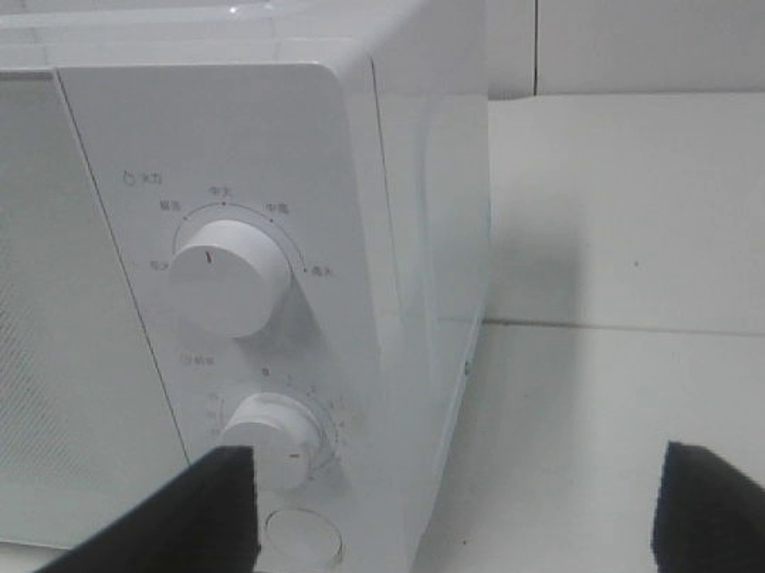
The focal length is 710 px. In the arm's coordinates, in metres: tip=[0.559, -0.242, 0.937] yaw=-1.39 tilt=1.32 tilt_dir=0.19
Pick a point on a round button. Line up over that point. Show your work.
Round button: pixel (298, 532)
Going straight down, the gripper lands: below the image
Offset right in the image ~ -0.071 m
Offset up in the image ~ 0.126 m
Image right, in the arm's axes = (cos(yaw), sin(yaw)) = (cos(-1.39), sin(-1.39)) = (0.180, -0.984)
Image up, in the arm's axes = (-sin(yaw), cos(yaw)) = (0.984, 0.180)
Move = offset right * image right + offset up * image up = -0.071 * (0.180, -0.984) + 0.126 * (0.984, 0.180) = (0.111, 0.093) m
Target = tip + move = (0.559, -0.242) + (0.111, 0.093) = (0.670, -0.149) m
Length of the move = sqrt(0.111**2 + 0.093**2) = 0.145 m
Lined up to begin with (within 0.02 m)? 0.145 >= 0.02, so no
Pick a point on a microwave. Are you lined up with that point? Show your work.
Microwave: pixel (244, 185)
Going straight down, the gripper lands: below the image
Offset right in the image ~ -0.066 m
Offset up in the image ~ 0.135 m
Image right, in the arm's axes = (cos(yaw), sin(yaw)) = (cos(-1.39), sin(-1.39)) = (0.180, -0.984)
Image up, in the arm's axes = (-sin(yaw), cos(yaw)) = (0.984, 0.180)
Move = offset right * image right + offset up * image up = -0.066 * (0.180, -0.984) + 0.135 * (0.984, 0.180) = (0.121, 0.089) m
Target = tip + move = (0.559, -0.242) + (0.121, 0.089) = (0.680, -0.153) m
Length of the move = sqrt(0.121**2 + 0.089**2) = 0.150 m
Lined up (within 0.02 m)? 0.150 >= 0.02, so no
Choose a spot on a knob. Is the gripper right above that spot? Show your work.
Knob: pixel (232, 275)
Going straight down, the gripper lands: below the image
Offset right in the image ~ -0.072 m
Offset up in the image ~ 0.119 m
Image right, in the arm's axes = (cos(yaw), sin(yaw)) = (cos(-1.39), sin(-1.39)) = (0.180, -0.984)
Image up, in the arm's axes = (-sin(yaw), cos(yaw)) = (0.984, 0.180)
Move = offset right * image right + offset up * image up = -0.072 * (0.180, -0.984) + 0.119 * (0.984, 0.180) = (0.104, 0.092) m
Target = tip + move = (0.559, -0.242) + (0.104, 0.092) = (0.663, -0.150) m
Length of the move = sqrt(0.104**2 + 0.092**2) = 0.139 m
Lined up (within 0.02 m)? 0.139 >= 0.02, so no
